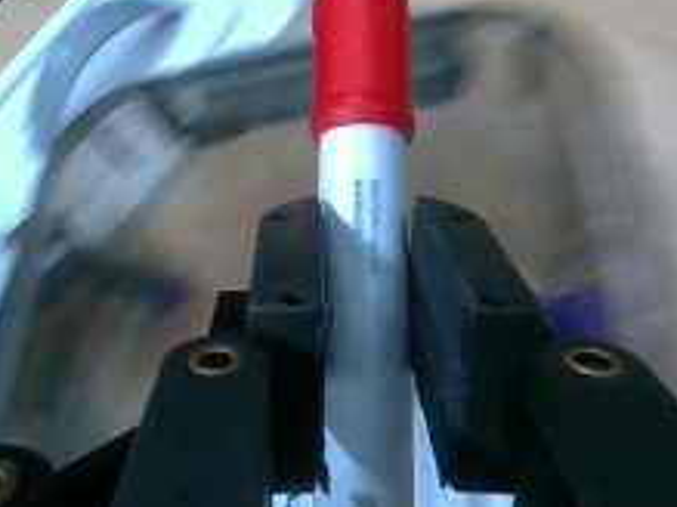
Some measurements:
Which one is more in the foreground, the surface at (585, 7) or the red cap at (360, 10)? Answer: The red cap at (360, 10), I think.
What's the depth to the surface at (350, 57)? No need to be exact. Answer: It's roughly 12 cm from the lens.
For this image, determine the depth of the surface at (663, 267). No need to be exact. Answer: I'd estimate 26 cm.
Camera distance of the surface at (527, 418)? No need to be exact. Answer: It's roughly 7 cm from the lens.
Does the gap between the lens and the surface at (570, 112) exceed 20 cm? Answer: Nope.
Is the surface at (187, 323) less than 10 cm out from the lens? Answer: Nope.
